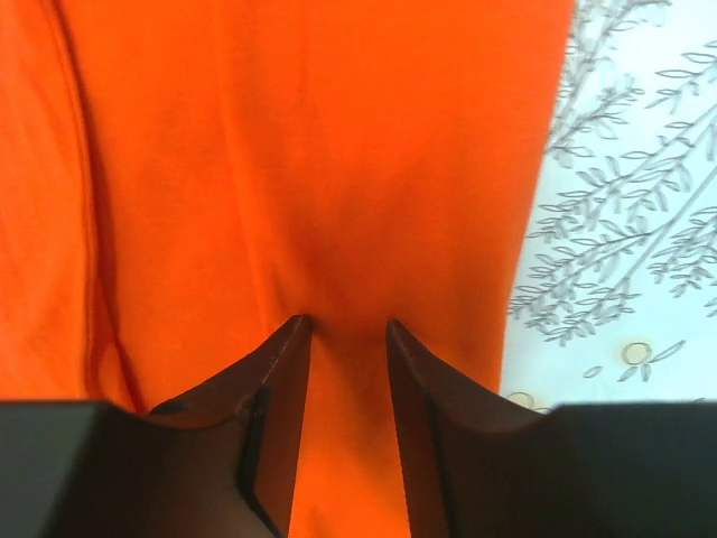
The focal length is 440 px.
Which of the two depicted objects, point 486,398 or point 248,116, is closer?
point 486,398

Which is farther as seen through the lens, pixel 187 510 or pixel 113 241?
pixel 113 241

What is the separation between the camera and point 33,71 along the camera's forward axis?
130 mm

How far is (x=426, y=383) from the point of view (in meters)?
0.088

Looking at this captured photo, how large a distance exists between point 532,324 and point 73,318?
167 mm

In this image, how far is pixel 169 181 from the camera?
0.140 meters

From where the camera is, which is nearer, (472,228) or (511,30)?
(511,30)

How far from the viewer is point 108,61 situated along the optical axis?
12.6cm

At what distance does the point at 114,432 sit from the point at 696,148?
0.478ft

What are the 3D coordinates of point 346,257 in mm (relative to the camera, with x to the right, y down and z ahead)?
(-1, -5, 143)

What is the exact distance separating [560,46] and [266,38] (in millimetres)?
77

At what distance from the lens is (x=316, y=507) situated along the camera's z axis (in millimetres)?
184

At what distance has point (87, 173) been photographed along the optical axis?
0.466 ft

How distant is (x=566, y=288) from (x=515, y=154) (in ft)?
0.151

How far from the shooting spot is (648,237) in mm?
127

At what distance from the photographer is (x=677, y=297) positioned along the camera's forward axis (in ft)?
0.436

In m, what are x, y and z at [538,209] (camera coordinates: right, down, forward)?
(0.055, -0.019, 0.129)

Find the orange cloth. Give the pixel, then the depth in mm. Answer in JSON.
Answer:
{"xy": [314, 168], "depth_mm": 132}
